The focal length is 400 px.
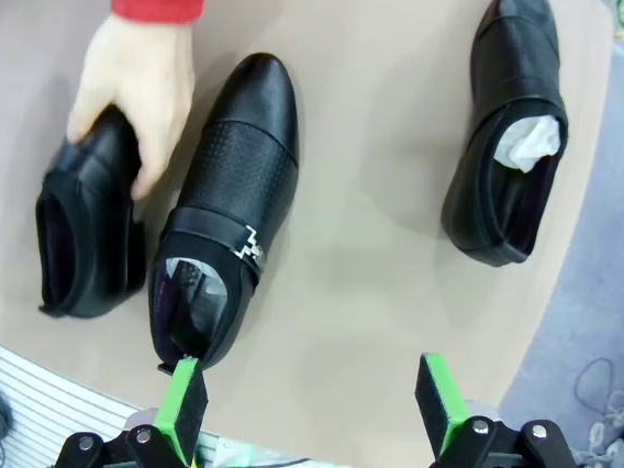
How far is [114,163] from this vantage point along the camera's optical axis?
271 mm

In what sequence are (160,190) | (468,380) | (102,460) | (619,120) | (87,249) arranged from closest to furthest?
(102,460), (87,249), (160,190), (468,380), (619,120)

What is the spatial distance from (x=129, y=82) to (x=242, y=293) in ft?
0.575

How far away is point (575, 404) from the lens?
133.8 cm

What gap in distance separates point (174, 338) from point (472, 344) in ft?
0.945

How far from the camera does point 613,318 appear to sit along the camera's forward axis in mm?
1273

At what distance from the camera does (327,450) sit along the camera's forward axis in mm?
406

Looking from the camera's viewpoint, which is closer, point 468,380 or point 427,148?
point 427,148

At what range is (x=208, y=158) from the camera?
0.979 ft

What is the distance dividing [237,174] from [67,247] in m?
0.148

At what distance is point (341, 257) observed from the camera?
365mm

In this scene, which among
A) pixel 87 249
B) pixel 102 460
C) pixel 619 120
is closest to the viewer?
pixel 102 460

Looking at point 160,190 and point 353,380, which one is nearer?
point 160,190

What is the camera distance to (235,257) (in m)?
0.280

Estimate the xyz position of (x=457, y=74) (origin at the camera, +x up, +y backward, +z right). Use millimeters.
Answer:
(147, -330, 133)

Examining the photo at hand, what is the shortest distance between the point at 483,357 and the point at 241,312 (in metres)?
0.255

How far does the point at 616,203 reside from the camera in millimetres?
1202

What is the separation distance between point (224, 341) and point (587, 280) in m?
1.462

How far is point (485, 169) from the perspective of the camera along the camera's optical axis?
0.266 meters

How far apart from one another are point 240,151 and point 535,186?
23.3 centimetres

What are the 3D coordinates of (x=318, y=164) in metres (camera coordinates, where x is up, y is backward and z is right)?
(0.062, -0.350, 0.005)

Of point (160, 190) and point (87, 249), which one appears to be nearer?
point (87, 249)

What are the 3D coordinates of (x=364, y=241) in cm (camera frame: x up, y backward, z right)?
(-0.6, -36.1, 4.7)
